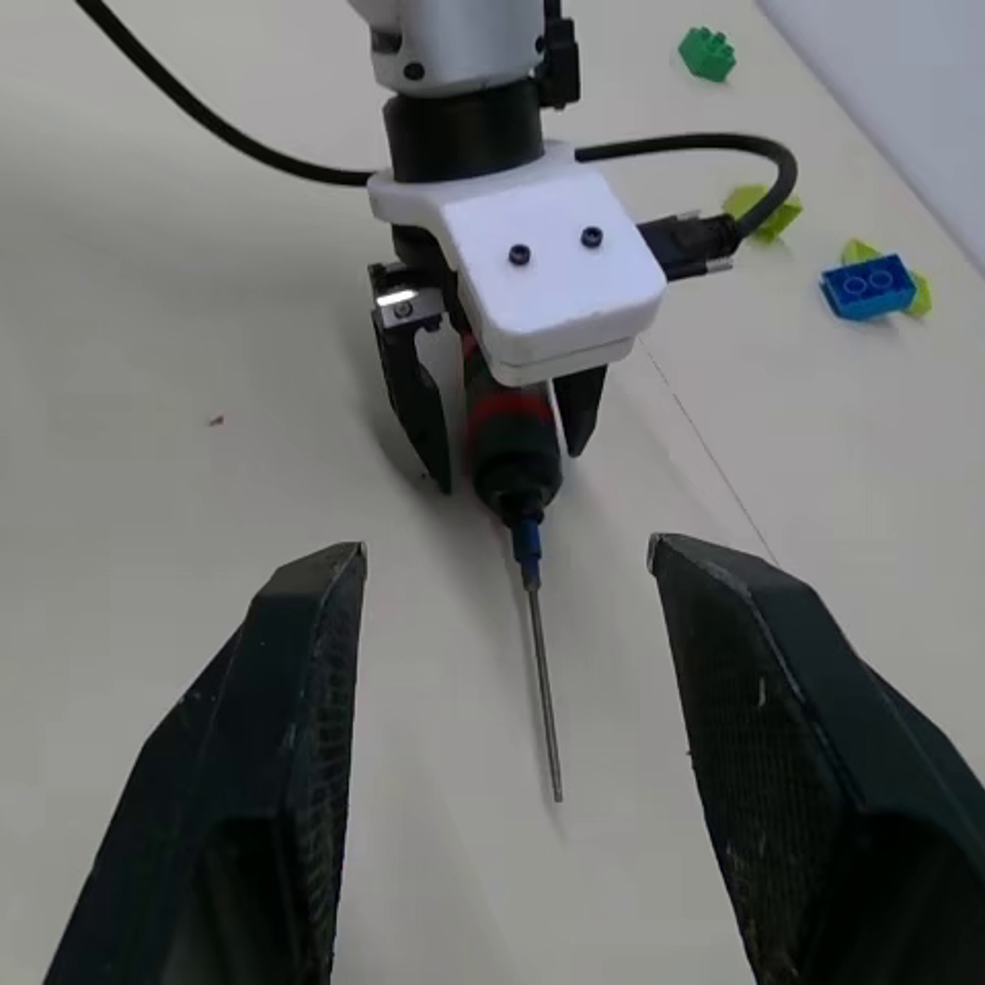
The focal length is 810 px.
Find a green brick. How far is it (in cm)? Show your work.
Location: (706, 52)
Opposite edges: (682, 41), (734, 66)
Apparent span = sqrt((734 - 682)^2 + (66 - 41)^2) = 58 px
Real span: about 4.2 cm
Distance = focal length * real span / apparent span = 810 * 4.2 / 58 = 58.7 cm
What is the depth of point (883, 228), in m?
0.572
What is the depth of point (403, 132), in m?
0.236
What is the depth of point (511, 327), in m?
0.197
